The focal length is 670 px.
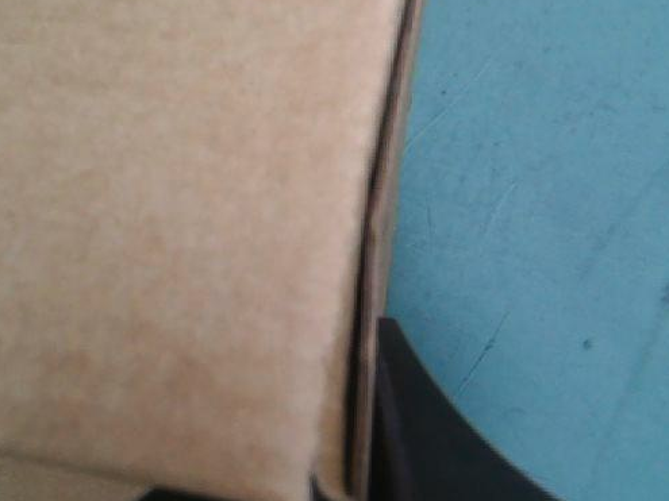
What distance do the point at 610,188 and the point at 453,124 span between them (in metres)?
0.068

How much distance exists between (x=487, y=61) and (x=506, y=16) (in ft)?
0.072

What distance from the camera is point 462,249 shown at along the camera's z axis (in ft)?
0.891

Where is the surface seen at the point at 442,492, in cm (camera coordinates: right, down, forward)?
(1.1, 2.5, 7.1)

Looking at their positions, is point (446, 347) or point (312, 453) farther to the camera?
point (446, 347)

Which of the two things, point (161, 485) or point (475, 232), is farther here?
point (475, 232)

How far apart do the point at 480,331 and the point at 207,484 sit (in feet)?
0.685

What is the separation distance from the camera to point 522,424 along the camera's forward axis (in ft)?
0.865

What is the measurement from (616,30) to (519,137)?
6.3 centimetres

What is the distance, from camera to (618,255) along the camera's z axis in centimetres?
26.7

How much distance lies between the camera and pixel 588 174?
0.271 meters

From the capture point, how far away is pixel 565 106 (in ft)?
0.901

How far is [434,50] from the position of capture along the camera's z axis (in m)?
0.281

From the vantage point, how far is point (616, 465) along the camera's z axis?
26.0cm

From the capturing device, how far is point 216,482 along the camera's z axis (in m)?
0.072

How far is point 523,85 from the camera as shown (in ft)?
0.908

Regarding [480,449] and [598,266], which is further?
[598,266]

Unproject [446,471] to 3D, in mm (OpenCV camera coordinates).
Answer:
(12, 24, 75)

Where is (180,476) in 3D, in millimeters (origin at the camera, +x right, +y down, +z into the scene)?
(-16, 23, 72)

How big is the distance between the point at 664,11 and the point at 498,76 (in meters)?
0.075
